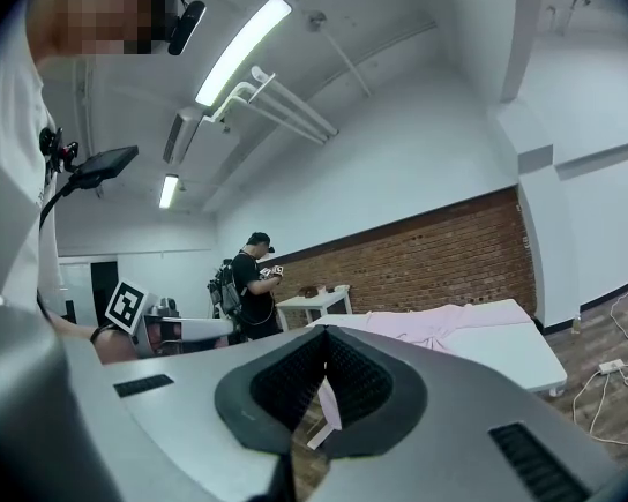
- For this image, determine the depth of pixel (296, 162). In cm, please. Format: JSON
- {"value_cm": 247.6}
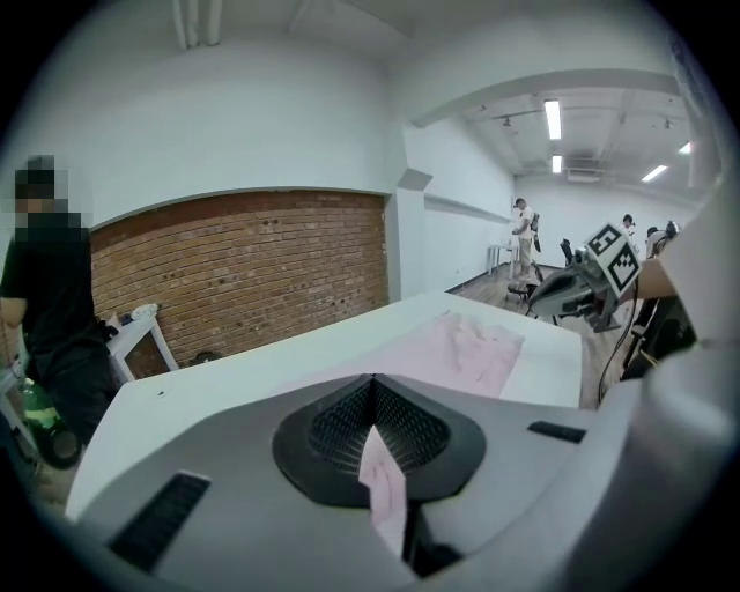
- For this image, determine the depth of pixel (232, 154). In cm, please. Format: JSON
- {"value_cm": 76.6}
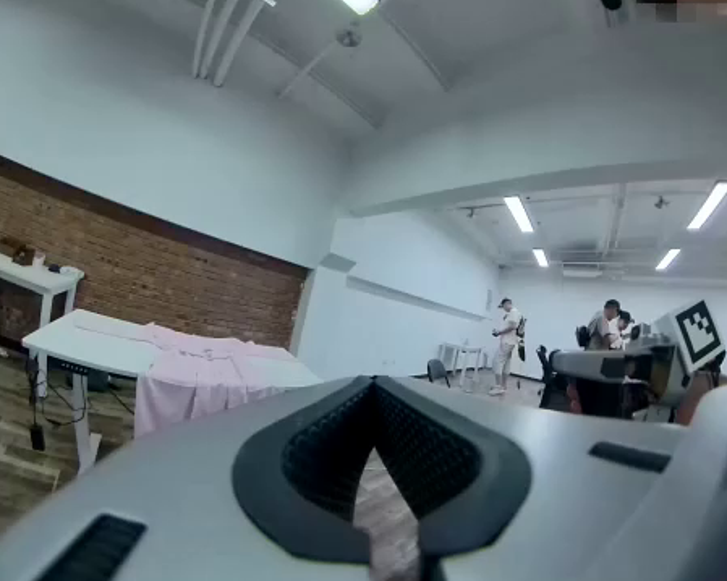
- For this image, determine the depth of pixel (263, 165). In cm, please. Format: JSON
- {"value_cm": 210.7}
